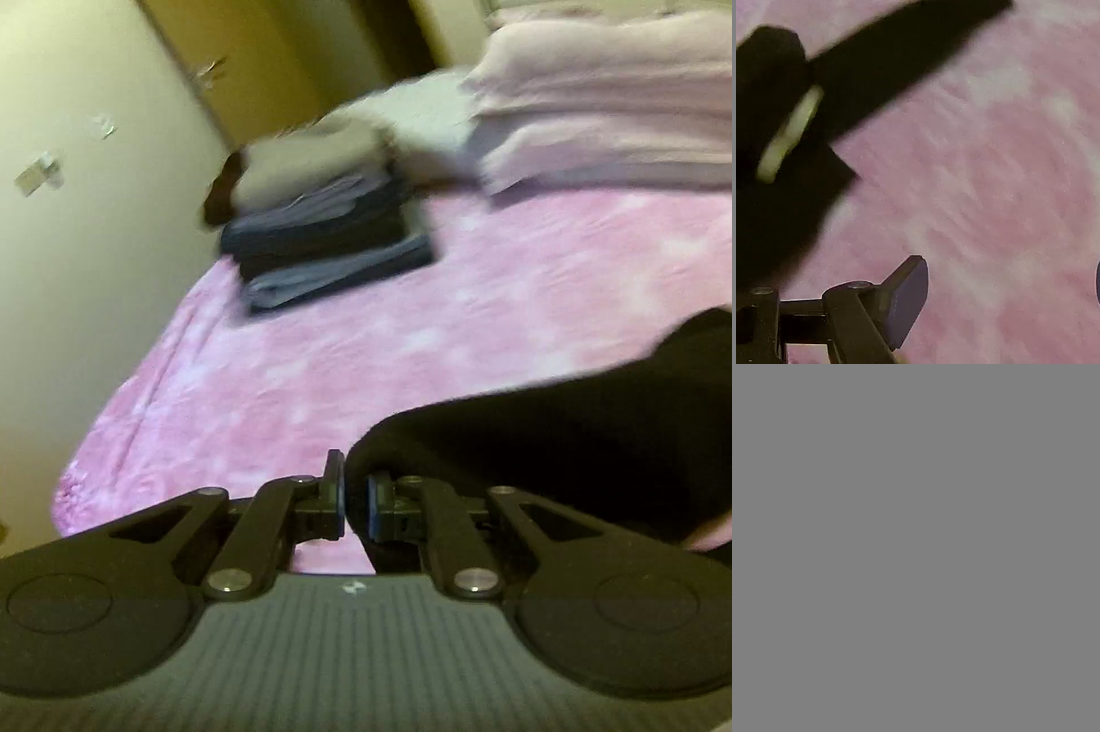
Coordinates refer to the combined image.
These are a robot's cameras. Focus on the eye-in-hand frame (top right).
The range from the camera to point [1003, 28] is 0.376 m.
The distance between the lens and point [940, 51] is 0.389 m.
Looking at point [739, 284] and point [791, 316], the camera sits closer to point [791, 316].
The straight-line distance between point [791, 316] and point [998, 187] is 0.240 m.
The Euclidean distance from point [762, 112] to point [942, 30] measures 0.188 m.
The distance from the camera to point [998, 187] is 0.312 m.
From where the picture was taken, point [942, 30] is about 0.398 m away.
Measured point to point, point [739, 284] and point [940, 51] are 0.280 m apart.
